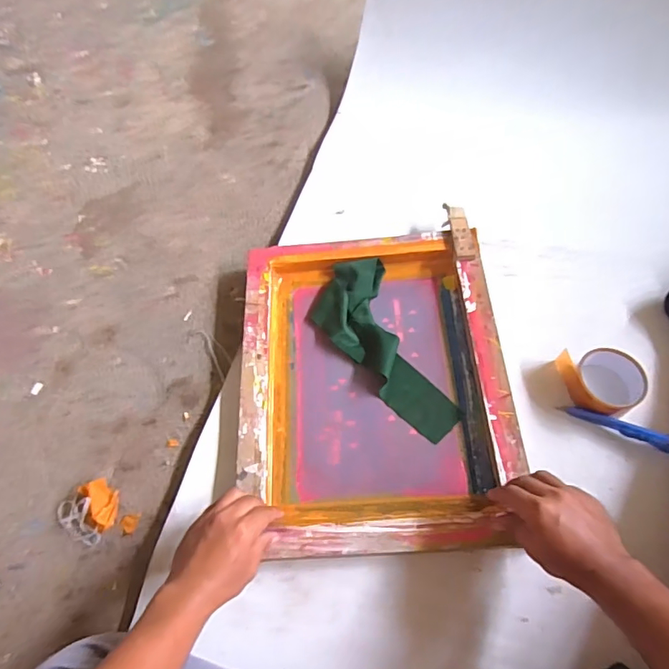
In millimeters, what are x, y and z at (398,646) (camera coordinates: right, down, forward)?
(73, 355, 550)

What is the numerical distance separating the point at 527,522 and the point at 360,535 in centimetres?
19.6

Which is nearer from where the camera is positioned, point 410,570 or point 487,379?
point 410,570

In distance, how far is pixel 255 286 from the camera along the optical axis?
0.774 m

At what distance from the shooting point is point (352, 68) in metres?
1.012

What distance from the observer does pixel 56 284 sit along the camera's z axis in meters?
0.859

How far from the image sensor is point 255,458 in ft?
2.122

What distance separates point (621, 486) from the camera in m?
0.599

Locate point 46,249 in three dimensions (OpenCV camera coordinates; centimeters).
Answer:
(-53.3, -15.7, 89.2)

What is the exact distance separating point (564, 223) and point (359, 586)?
62.0 cm

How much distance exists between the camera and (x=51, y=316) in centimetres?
80.9

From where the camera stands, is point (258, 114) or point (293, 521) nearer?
point (293, 521)

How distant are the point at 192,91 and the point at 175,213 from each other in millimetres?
338

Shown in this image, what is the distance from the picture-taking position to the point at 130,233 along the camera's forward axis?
88.1cm

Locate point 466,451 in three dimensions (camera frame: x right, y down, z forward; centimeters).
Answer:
(17.6, 15.6, 64.3)

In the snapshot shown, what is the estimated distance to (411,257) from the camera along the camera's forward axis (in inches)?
30.47

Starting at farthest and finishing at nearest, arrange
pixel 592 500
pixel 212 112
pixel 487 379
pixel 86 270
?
pixel 212 112 > pixel 86 270 > pixel 487 379 > pixel 592 500

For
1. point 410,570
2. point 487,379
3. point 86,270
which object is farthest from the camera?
point 86,270

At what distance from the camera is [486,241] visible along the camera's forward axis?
808 mm

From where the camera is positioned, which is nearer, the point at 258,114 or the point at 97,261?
the point at 97,261

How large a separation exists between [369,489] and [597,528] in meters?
0.267

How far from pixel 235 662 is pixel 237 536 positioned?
0.495ft

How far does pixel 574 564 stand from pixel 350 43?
1076 millimetres
